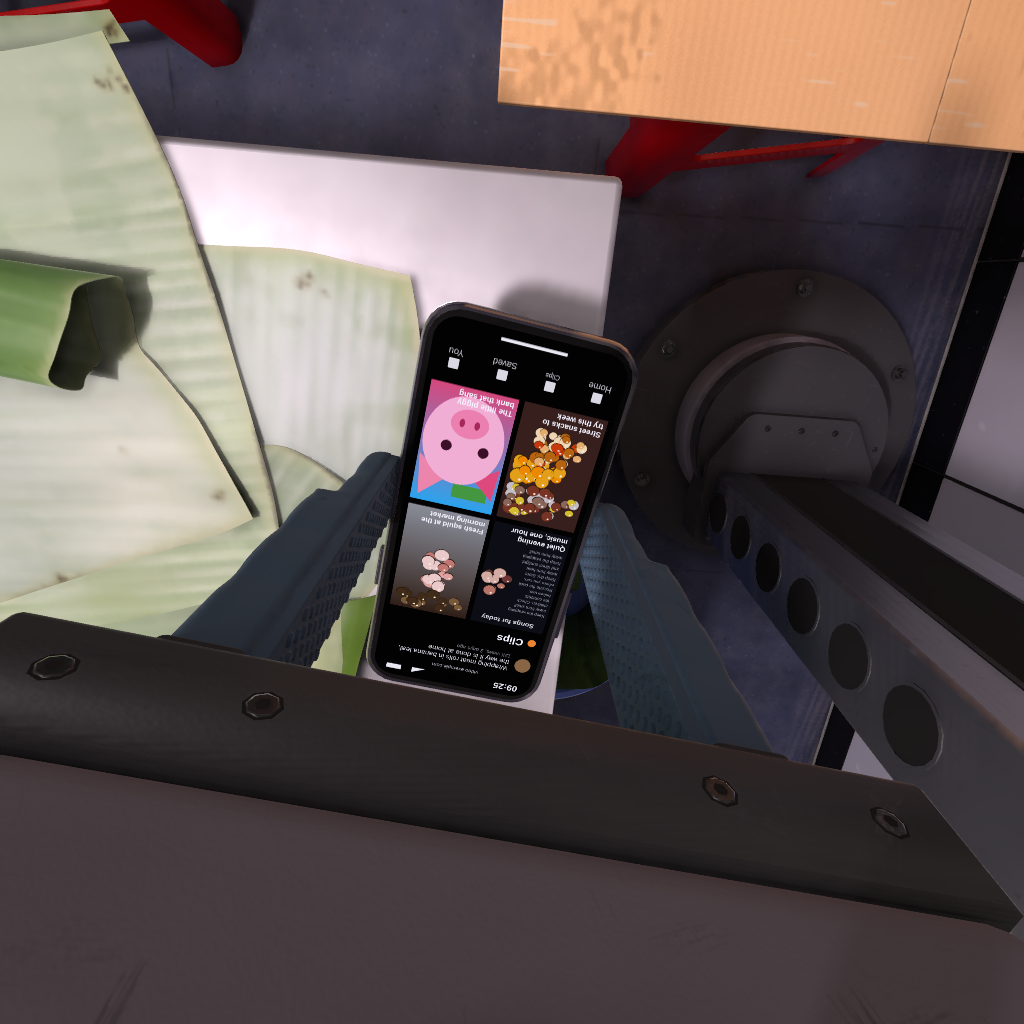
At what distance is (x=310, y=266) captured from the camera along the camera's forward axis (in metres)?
0.212

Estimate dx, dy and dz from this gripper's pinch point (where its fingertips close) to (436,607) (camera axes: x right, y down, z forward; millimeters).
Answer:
(-22, 38, 7)

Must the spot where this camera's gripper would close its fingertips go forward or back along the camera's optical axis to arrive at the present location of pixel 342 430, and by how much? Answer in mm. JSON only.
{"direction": "forward", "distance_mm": 28}

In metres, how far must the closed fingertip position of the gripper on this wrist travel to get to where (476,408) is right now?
0.040

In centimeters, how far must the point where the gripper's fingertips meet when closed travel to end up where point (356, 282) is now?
10.0

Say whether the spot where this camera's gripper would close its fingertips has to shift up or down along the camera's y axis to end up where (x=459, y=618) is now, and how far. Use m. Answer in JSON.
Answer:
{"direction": "down", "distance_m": 0.042}

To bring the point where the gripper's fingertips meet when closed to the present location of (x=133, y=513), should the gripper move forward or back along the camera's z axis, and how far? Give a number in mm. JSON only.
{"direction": "forward", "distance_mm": 39}

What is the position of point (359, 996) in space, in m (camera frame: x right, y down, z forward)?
(-0.012, 0.037, 0.043)

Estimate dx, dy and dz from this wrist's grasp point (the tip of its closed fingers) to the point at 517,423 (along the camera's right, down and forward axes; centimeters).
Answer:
(0.9, -2.8, -2.0)

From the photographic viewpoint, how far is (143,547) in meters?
0.253

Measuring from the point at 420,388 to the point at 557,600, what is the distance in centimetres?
9.3

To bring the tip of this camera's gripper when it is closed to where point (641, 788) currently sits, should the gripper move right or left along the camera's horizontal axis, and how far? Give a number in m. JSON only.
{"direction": "right", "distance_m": 0.023}

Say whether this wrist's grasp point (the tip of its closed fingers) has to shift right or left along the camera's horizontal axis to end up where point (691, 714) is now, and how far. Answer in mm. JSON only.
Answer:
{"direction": "right", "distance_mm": 40}

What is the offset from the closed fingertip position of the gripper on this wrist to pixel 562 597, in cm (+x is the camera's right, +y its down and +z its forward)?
(2.6, 3.4, 0.6)

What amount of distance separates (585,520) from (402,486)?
0.066 m

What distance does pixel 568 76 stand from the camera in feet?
1.336

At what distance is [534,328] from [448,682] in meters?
0.141

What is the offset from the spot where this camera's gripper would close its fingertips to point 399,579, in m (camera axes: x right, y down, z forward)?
(-0.035, 0.026, 0.002)

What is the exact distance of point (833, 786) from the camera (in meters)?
0.079

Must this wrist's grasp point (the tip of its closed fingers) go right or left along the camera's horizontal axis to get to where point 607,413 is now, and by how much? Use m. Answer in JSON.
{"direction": "right", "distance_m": 0.039}
